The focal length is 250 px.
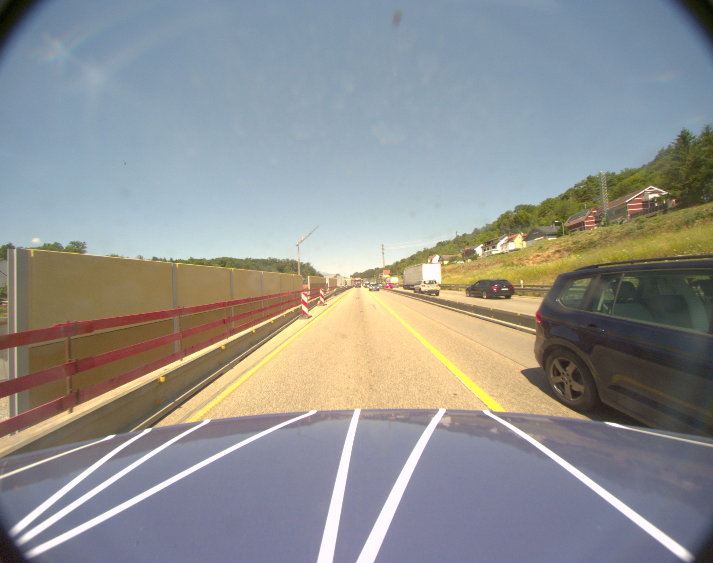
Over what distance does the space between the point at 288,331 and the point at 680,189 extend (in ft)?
229

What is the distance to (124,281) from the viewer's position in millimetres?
8831

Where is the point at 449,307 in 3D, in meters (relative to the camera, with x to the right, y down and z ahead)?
(4.76, 1.23, 13.08)

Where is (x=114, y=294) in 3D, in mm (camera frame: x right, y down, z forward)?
(-8232, 334, 8479)

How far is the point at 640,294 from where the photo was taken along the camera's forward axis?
7.30 ft

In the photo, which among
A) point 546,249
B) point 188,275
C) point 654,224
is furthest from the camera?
point 546,249

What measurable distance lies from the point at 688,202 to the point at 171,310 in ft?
245

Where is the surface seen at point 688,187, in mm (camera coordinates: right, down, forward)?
(57338, -16829, 43398)

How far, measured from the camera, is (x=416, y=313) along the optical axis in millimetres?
12732

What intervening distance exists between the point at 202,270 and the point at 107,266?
195 inches

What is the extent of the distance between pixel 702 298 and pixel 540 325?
1435 mm

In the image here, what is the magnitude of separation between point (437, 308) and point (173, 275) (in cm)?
1332

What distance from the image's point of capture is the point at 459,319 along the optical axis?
10415 mm

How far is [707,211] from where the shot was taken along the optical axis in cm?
2978

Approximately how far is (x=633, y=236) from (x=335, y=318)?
48.8 meters

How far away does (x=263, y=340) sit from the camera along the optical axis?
22.7ft

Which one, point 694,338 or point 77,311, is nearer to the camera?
point 694,338

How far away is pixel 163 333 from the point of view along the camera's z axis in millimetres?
10442

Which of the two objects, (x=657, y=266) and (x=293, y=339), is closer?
(x=293, y=339)

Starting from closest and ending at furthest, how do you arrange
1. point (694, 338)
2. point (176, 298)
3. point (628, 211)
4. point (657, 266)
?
point (694, 338)
point (176, 298)
point (657, 266)
point (628, 211)

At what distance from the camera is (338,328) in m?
9.29

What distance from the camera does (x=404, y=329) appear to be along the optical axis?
8.66 m

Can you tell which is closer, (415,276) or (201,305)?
(201,305)
